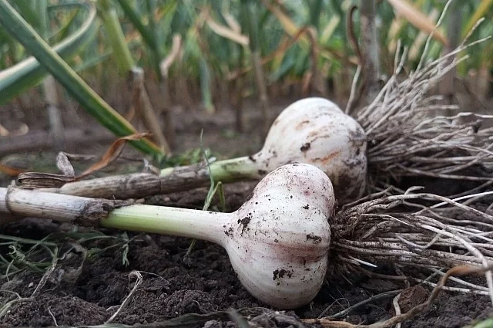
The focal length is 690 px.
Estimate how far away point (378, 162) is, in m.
0.337
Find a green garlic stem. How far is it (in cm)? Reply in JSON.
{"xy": [170, 221], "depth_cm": 27.3}
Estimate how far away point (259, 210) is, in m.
0.259
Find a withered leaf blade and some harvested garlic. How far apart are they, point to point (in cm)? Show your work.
Withered leaf blade: at (112, 153), depth ≈ 32.2 cm
Harvested garlic: at (260, 233), depth ≈ 25.3 cm
Gap in the image plane ≈ 7.4 cm
Depth gap = 32.2 - 25.3 = 6.9 cm
Straight-line distance = √(gap in the image plane² + depth gap²) = √(7.4² + 6.9²) = 10.1 cm
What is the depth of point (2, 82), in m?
0.294
